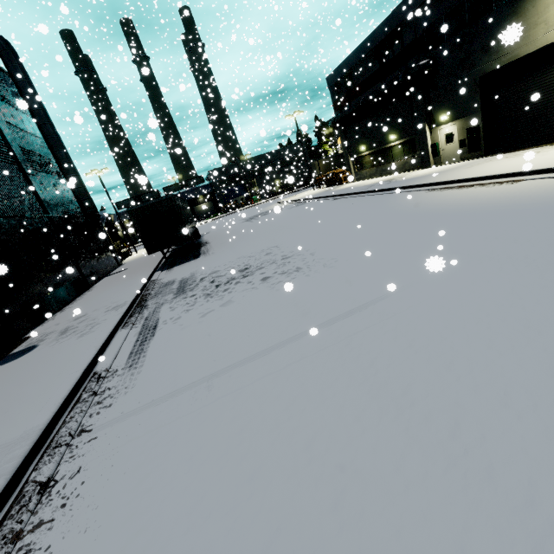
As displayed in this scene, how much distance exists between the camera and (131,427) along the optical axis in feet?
13.7

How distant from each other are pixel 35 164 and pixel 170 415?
21.9m

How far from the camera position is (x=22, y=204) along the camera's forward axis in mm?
14820

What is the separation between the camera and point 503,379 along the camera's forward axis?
2.98 meters

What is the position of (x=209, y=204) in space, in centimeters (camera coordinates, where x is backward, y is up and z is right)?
(-7288, 1902, -1788)

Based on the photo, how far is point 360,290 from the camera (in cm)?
604

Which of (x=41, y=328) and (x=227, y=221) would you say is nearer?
(x=41, y=328)

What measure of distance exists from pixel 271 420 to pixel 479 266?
489 centimetres

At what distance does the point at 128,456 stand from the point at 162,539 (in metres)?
1.41

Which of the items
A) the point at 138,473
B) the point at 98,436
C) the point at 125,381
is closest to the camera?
the point at 138,473

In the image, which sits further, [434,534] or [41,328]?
[41,328]

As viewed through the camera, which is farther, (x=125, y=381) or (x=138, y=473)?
(x=125, y=381)

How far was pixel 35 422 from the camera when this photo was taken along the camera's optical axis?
4.60 metres

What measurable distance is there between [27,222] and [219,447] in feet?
57.7

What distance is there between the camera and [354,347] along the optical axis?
14.0 feet

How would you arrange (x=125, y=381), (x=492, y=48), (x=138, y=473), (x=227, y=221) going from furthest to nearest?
(x=227, y=221) > (x=492, y=48) > (x=125, y=381) > (x=138, y=473)

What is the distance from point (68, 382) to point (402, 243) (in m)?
8.77

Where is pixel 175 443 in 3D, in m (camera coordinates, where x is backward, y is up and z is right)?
(-3.60, -2.17, -1.32)

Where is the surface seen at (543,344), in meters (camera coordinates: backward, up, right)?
(-3.24, -0.79, 3.12)

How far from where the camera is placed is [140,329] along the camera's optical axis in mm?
8234

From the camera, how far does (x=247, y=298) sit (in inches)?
309

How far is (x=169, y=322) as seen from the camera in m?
8.00

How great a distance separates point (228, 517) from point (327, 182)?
36.7 meters
